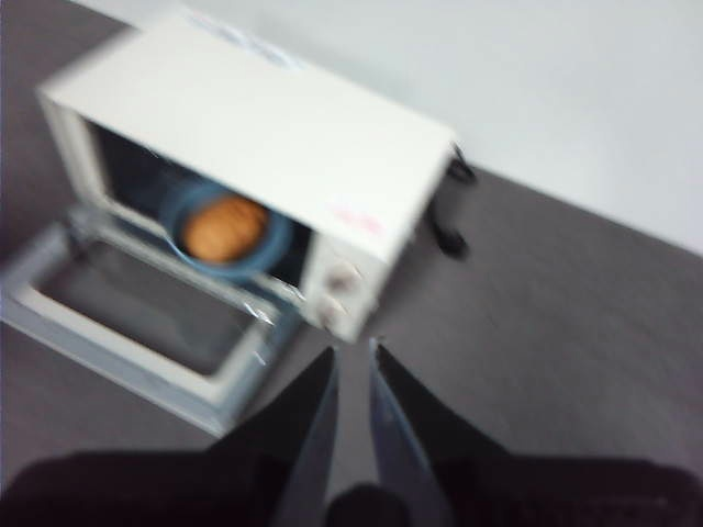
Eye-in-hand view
How far into the scene is pixel 183,280, counting from the camera? Somewhere near 0.606 m.
Can you see an oven? Yes or no? Yes.
Let me know the depth of the potato. Close to 0.494 m.
Measure pixel 409,400 to the bowl at pixel 278,250, straight line. Approximately 0.424 m.
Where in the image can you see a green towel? I don't see the green towel anywhere in the frame.
